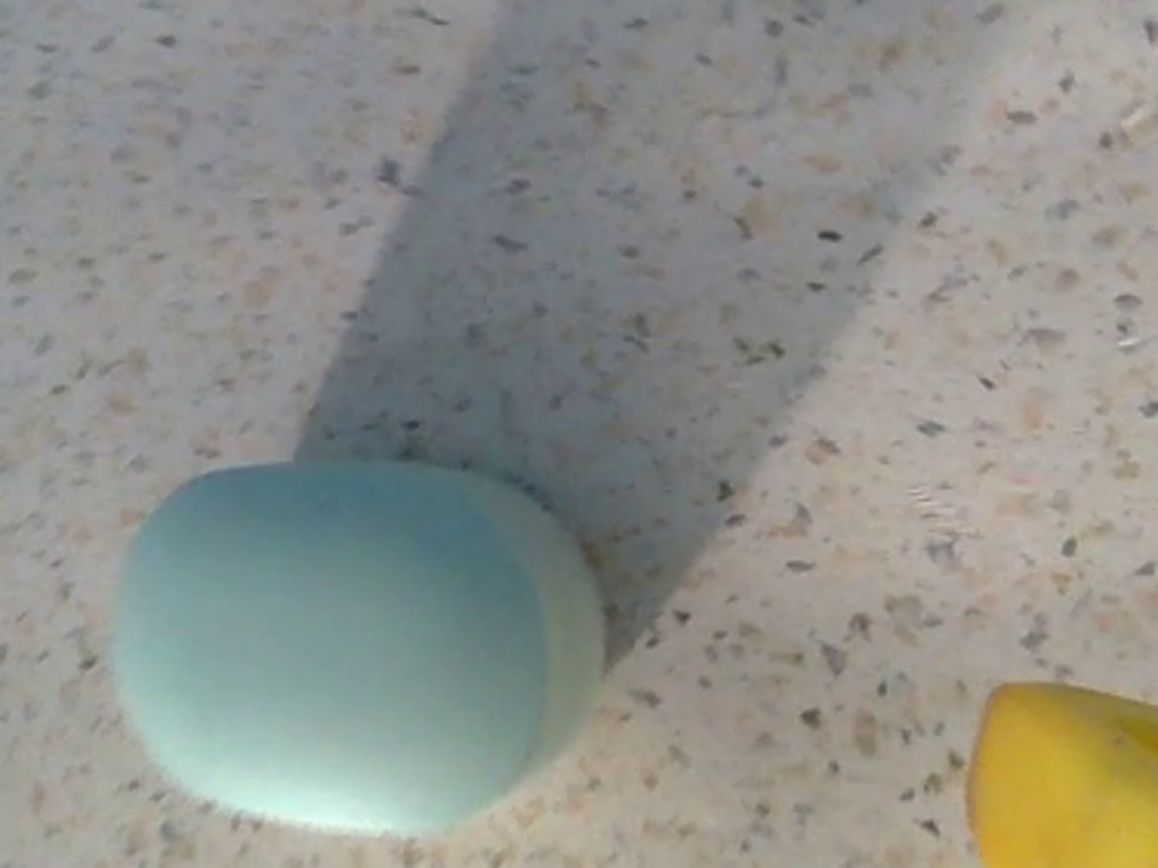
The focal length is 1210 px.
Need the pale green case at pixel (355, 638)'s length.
2.4 inches
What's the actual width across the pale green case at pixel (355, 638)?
1.6 inches
